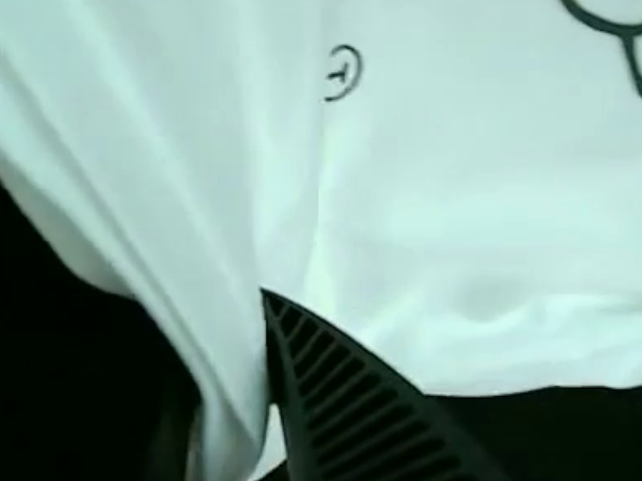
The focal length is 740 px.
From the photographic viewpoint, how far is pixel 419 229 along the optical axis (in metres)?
0.15

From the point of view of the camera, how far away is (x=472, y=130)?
14.5 cm

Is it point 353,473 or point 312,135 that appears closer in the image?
point 353,473

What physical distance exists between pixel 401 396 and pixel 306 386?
0.042 ft

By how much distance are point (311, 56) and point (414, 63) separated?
0.072 ft

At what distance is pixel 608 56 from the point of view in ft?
0.47

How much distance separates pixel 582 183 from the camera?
0.513ft

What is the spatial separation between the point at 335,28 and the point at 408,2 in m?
0.01

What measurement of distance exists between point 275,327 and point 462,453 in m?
0.04

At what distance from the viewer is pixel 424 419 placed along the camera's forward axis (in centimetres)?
9.3

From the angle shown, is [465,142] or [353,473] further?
[465,142]

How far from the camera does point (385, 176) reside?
148 millimetres

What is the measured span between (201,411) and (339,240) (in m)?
0.05

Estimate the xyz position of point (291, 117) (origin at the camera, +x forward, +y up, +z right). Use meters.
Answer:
(0.128, 0.021, -0.005)

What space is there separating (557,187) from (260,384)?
0.256ft

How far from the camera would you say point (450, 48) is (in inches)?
5.36

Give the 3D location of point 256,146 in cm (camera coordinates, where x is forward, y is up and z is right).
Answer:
(12.6, 1.6, -1.1)

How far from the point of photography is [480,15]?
0.13 meters

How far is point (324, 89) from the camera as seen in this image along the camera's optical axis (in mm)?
131

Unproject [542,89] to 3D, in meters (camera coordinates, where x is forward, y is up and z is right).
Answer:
(0.143, 0.029, 0.042)

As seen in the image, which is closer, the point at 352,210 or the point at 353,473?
the point at 353,473
